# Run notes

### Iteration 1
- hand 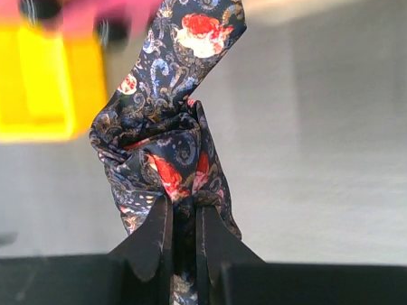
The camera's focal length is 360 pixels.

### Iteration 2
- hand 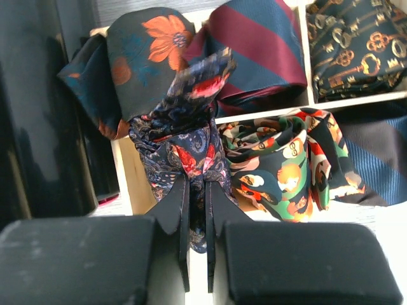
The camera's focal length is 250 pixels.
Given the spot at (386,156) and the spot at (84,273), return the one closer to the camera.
Looks like the spot at (84,273).

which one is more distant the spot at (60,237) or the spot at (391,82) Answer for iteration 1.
The spot at (60,237) is further away.

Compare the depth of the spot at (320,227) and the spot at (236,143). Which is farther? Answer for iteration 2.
The spot at (236,143).

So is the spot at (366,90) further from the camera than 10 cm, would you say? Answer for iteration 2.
yes

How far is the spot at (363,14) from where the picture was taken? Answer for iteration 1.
Roughly 26.1 cm.

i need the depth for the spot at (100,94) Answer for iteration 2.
Maybe 17.4 cm.

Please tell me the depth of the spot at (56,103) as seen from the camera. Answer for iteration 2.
Maybe 15.2 cm.

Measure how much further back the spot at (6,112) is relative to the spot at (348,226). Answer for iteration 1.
28.2 cm.

